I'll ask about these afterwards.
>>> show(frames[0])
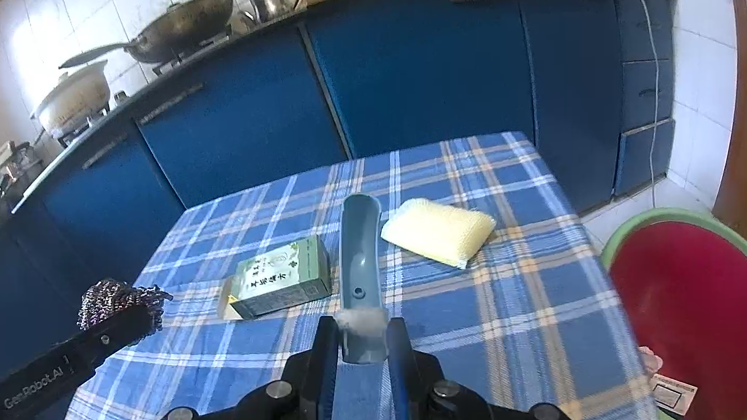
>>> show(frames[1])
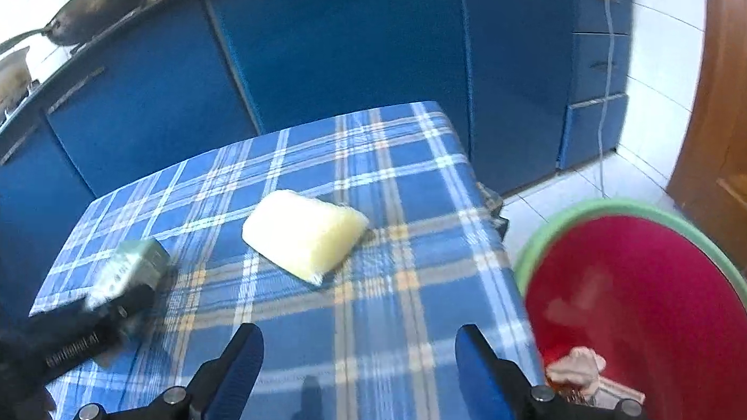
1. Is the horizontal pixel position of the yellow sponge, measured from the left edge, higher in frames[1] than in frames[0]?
no
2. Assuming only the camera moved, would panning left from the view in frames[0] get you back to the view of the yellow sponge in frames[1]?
no
